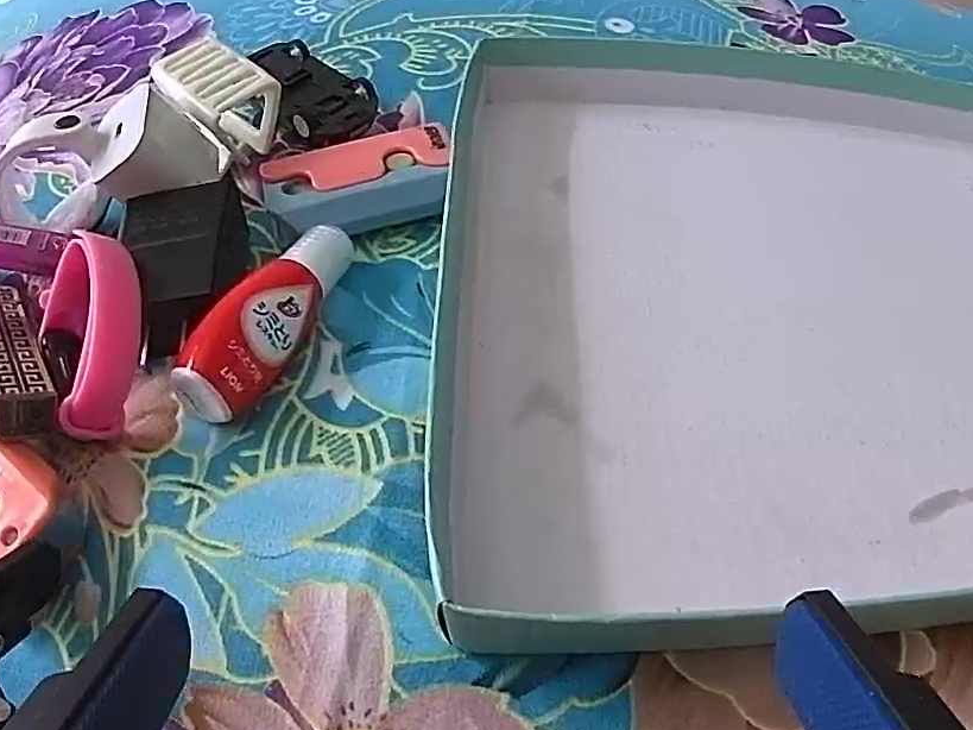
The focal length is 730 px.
Question: Where the red tube seen at [259, 322] is the reference, is the pink wristband seen at [95, 301] right or left of it in the photo?
Answer: Left.

Question: Does the red tube seen at [259, 322] have a width smaller than 4 centimeters? Reply YES or NO.
Answer: YES.

